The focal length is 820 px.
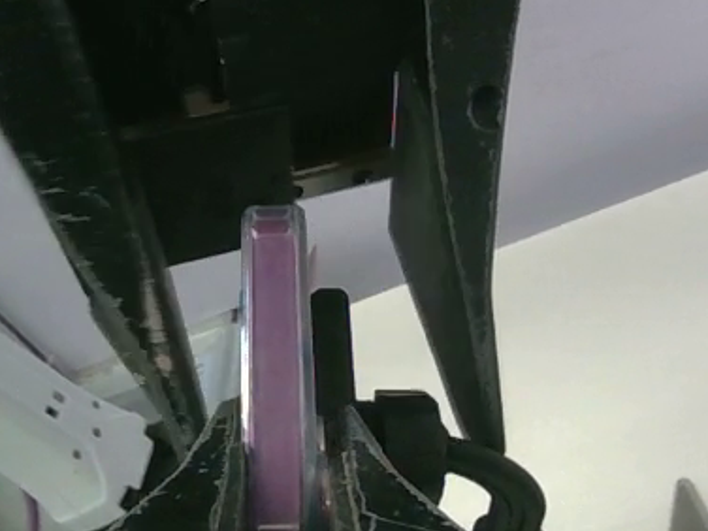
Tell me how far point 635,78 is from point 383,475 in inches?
24.41

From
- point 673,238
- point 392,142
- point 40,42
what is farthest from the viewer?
point 673,238

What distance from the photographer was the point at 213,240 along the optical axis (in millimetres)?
201

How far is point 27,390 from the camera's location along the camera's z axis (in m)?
0.418

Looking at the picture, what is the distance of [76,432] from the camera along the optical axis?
17.06 inches

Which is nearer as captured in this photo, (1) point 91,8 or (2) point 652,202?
(1) point 91,8

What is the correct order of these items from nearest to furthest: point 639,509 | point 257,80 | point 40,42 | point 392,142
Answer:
point 40,42 < point 257,80 < point 392,142 < point 639,509

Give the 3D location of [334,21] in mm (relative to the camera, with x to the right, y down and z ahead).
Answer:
(-4, -49, 169)

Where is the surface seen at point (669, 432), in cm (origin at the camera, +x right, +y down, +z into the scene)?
(19.0, 10.2, 49.9)

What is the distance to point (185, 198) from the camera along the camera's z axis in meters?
0.189

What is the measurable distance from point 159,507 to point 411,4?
0.386 ft

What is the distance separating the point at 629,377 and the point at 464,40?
16.77 inches

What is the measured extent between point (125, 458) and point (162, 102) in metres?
0.326

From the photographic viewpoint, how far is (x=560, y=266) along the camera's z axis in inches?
25.28

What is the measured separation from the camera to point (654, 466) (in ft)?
1.594

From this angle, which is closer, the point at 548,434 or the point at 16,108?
the point at 16,108

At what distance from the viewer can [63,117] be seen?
0.494 feet

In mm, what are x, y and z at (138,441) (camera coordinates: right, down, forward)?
(-127, 104, 465)

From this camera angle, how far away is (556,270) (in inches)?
25.31

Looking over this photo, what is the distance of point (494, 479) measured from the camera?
0.183 metres

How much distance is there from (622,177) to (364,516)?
672 mm

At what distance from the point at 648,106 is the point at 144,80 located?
1.913 feet

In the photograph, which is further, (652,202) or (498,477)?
(652,202)
